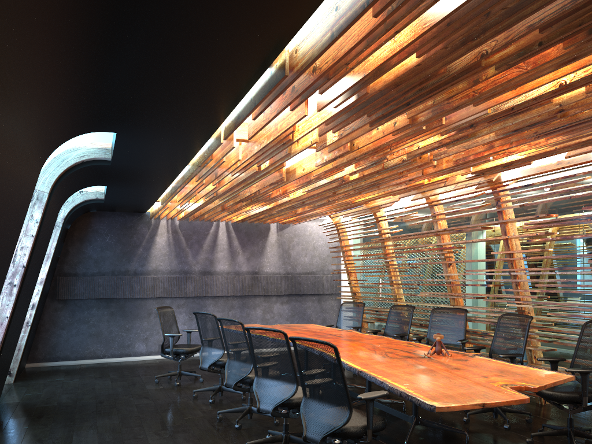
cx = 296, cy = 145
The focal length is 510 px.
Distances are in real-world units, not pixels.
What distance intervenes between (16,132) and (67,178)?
10.4 feet

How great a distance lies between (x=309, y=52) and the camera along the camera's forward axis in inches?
127

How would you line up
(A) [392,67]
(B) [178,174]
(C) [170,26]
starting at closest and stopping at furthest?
(C) [170,26]
(A) [392,67]
(B) [178,174]

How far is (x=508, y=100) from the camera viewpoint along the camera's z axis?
13.1 ft

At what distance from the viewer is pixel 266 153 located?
5420 mm

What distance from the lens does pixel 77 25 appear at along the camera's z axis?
9.57 feet

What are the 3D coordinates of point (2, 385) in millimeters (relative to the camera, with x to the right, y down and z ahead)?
(-3733, 3040, 6438)

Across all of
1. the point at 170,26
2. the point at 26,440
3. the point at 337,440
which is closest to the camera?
the point at 170,26

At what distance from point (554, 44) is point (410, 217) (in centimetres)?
787

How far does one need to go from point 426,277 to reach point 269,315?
3849mm

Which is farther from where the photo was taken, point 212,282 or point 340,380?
point 212,282

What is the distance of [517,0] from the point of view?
2.51 metres

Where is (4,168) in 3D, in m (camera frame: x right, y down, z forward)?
(-1.87, 0.14, 3.25)

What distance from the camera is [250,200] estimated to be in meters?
8.45

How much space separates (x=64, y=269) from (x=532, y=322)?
8.56 m

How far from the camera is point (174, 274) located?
10968 millimetres

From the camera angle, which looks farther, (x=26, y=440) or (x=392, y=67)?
(x=26, y=440)

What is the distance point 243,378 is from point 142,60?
3.77 m

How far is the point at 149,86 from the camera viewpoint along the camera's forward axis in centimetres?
391

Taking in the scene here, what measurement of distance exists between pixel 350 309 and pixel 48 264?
534cm

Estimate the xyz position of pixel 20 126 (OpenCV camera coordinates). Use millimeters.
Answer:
(-1838, -131, 3383)

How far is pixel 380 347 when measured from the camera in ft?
19.9

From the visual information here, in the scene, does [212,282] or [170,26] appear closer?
[170,26]
